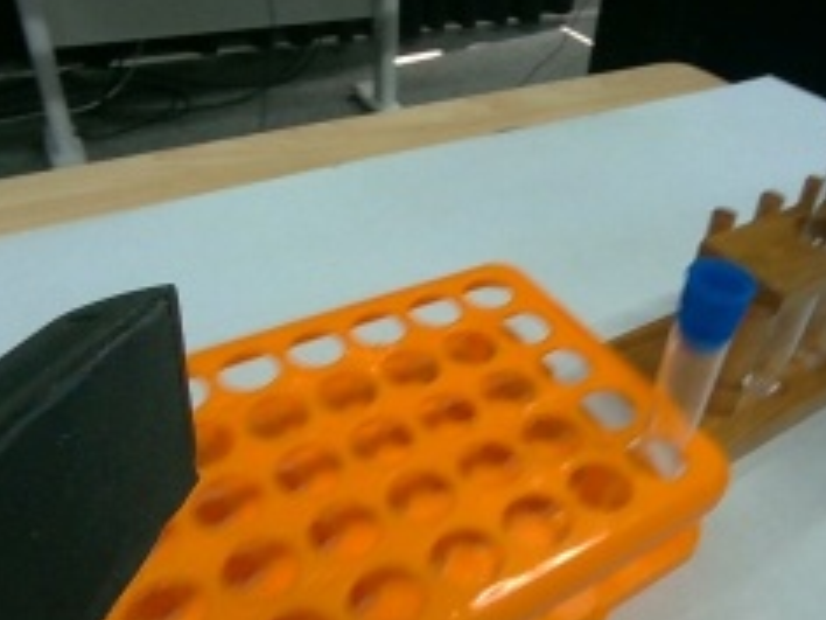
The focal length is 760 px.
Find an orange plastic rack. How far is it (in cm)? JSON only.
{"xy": [425, 520], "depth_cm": 20.0}
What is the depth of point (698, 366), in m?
0.19
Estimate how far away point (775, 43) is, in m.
1.25
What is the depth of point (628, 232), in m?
0.42
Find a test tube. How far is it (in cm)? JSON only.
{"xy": [719, 288], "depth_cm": 17.9}
